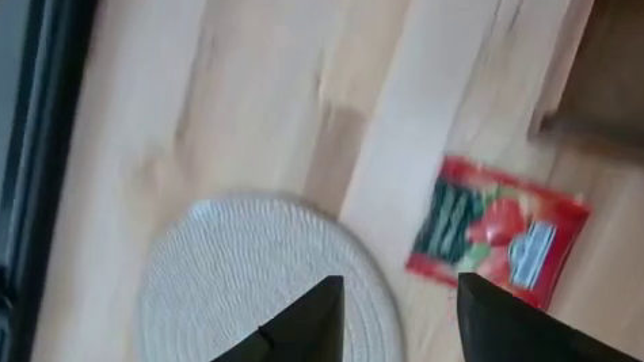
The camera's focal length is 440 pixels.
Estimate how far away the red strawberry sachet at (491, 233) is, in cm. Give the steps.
True span ≈ 7.2 cm
Edge pixels: (428, 211), (565, 260)
Apparent span = sqrt((565 - 428)^2 + (260 - 211)^2) = 145 px
Depth = focal length * true span / apparent span = 440 * 7.2 / 145 = 21.8 cm
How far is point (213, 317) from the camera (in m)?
0.287
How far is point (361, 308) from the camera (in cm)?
25.1
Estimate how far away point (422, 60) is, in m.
0.234
